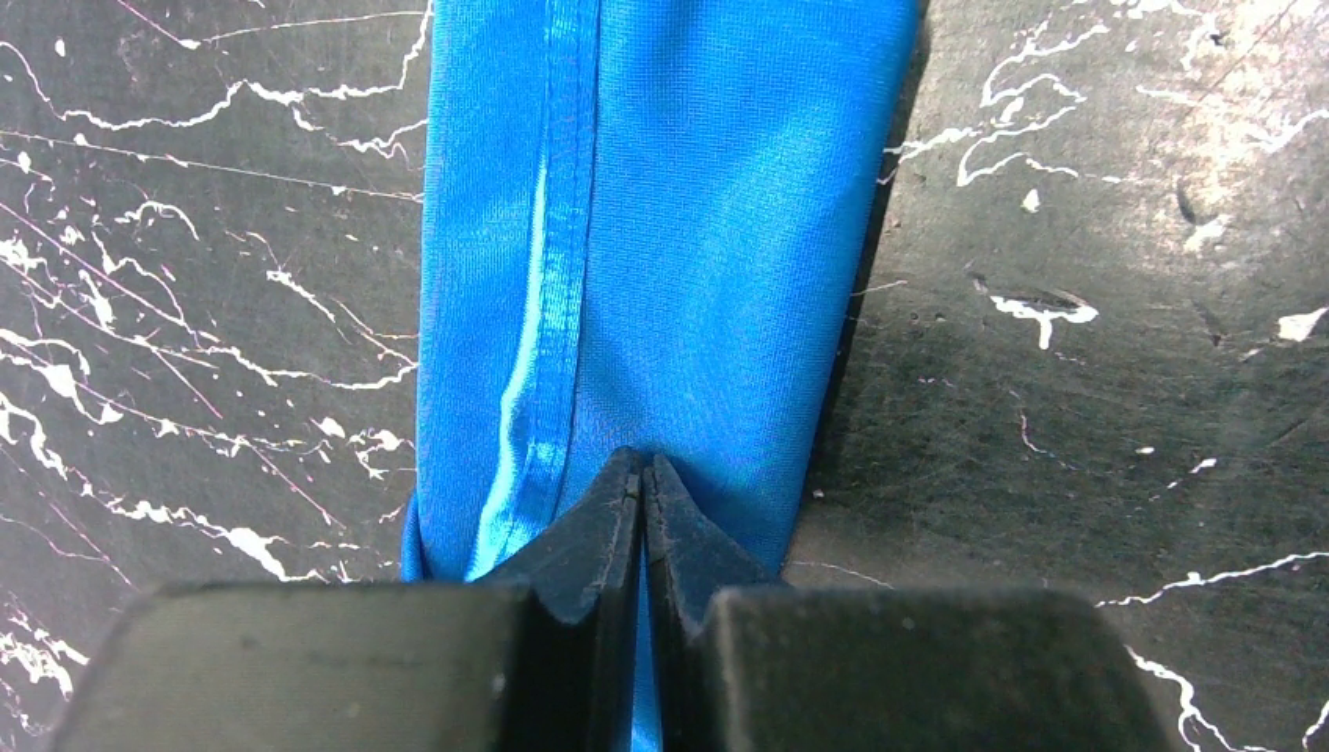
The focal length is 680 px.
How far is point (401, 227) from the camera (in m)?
0.17
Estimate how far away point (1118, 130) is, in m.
0.11
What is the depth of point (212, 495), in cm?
23.4
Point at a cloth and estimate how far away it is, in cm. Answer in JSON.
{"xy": [657, 129], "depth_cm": 12.6}
